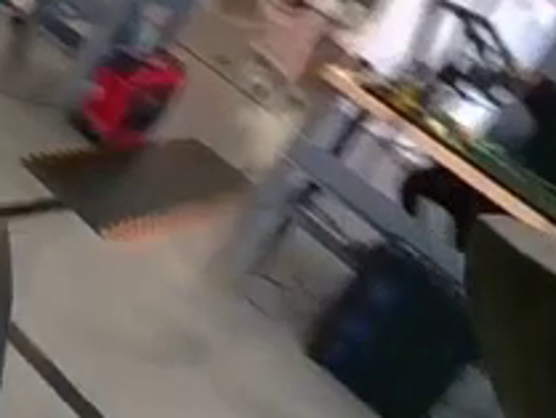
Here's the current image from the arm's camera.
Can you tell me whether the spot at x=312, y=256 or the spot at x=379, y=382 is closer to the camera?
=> the spot at x=379, y=382
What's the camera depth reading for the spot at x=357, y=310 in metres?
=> ~3.01 meters
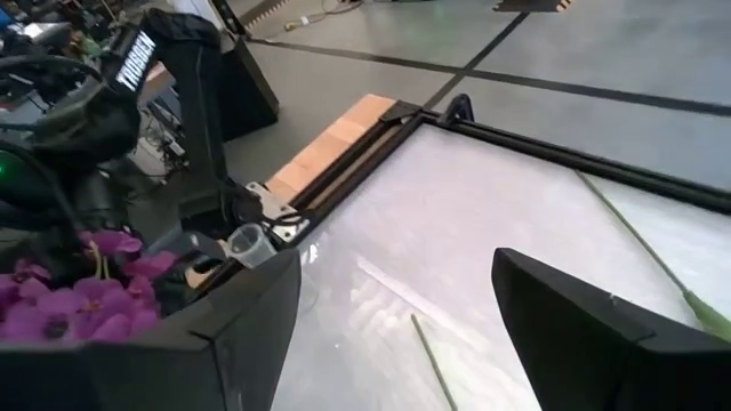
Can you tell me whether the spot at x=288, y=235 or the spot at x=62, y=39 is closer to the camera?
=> the spot at x=288, y=235
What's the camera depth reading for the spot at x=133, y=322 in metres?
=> ~0.27 meters
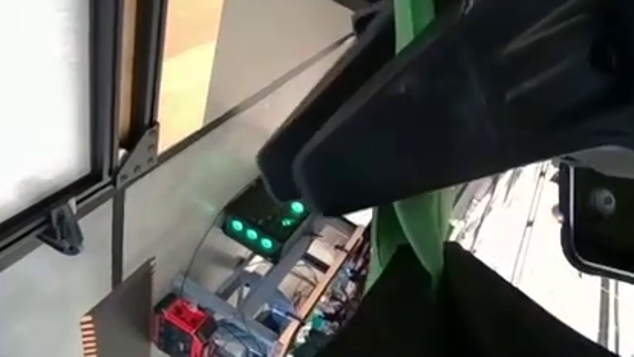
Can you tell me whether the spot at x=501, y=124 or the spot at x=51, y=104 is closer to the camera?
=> the spot at x=501, y=124
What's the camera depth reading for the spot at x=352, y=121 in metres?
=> ~0.10 meters
